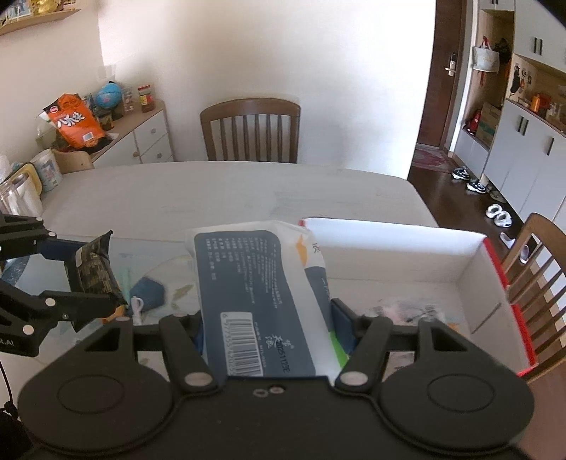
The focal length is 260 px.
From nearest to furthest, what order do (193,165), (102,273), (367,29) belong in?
(102,273)
(193,165)
(367,29)

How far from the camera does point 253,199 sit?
535mm

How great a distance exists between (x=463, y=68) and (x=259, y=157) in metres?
2.481

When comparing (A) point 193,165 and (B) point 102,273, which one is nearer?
(B) point 102,273

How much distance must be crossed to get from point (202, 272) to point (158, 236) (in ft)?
1.272

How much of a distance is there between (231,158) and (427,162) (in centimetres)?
206.0

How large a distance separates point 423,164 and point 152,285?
259.8cm

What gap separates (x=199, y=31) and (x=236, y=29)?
0.169m

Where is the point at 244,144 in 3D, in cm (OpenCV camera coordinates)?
(-15.6, -47.2, 119.4)

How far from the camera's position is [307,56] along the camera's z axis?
3.025ft

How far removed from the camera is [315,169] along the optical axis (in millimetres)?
621

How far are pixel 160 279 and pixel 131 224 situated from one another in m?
0.180

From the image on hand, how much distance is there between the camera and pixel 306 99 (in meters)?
1.070

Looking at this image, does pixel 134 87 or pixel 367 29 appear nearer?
pixel 367 29

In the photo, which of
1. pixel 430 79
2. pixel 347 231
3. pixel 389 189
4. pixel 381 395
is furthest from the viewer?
pixel 430 79

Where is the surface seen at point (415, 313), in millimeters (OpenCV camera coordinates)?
(189, 95, 320)

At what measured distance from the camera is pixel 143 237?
45.9cm

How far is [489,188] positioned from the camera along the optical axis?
6.062 ft

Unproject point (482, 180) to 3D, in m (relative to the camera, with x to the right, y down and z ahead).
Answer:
(1.932, -0.596, 1.890)

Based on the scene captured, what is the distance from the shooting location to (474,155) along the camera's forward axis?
1.986 metres

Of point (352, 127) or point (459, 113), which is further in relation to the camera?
point (459, 113)

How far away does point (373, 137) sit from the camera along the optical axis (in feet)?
3.792

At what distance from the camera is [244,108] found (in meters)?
1.048
